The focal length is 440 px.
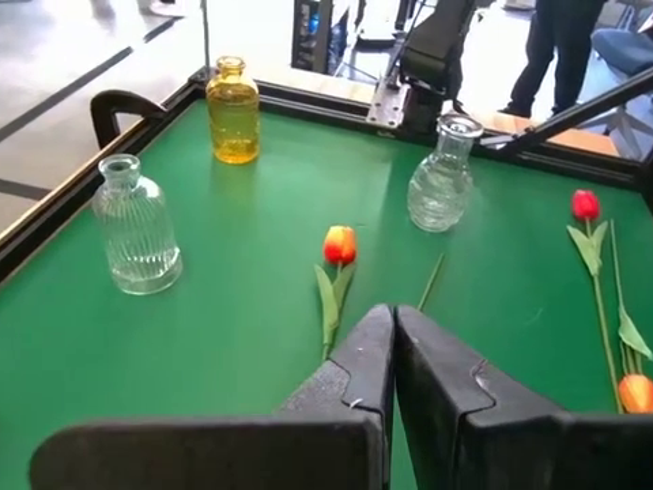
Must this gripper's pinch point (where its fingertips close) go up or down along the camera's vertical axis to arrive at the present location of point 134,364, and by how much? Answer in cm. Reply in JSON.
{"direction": "down", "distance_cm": 8.0}

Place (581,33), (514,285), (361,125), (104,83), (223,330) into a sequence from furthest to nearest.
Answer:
1. (104,83)
2. (581,33)
3. (361,125)
4. (514,285)
5. (223,330)

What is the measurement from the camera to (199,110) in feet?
2.26

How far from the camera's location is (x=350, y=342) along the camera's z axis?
81mm

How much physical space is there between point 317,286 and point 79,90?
2426mm

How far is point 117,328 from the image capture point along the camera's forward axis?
1.308ft

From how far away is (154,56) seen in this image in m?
2.73

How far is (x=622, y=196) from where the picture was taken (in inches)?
25.31

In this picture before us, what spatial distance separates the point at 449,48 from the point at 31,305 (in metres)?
0.56

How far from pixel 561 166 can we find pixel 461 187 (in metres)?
0.27

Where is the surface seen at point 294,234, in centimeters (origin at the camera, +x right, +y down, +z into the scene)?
(-3.6, -1.2, 51.1)

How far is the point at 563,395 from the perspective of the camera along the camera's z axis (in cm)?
39.0

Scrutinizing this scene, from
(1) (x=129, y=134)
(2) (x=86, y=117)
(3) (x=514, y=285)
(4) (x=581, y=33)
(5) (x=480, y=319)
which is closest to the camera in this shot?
(5) (x=480, y=319)

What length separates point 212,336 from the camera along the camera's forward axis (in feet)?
1.32

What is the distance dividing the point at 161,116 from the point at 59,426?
442 millimetres

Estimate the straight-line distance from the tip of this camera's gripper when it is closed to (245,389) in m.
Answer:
0.29

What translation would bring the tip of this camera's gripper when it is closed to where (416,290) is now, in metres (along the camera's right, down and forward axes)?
(0.081, 0.029, 0.358)

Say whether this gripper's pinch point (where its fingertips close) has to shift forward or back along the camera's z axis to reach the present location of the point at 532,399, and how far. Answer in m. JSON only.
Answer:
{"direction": "back", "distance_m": 0.049}

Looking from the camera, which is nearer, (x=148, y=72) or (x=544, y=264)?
(x=544, y=264)

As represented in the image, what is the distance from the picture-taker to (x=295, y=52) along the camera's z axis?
2.42 metres

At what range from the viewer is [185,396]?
359mm

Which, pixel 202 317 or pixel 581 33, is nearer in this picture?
pixel 202 317

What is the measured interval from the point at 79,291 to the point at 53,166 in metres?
1.73

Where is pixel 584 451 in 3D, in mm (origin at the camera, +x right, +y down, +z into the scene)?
(21, 16, 33)

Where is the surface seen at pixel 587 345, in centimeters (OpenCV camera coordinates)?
(26.7, 10.3, 43.4)

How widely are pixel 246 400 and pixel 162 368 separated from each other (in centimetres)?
7.7

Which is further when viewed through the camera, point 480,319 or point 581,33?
point 581,33
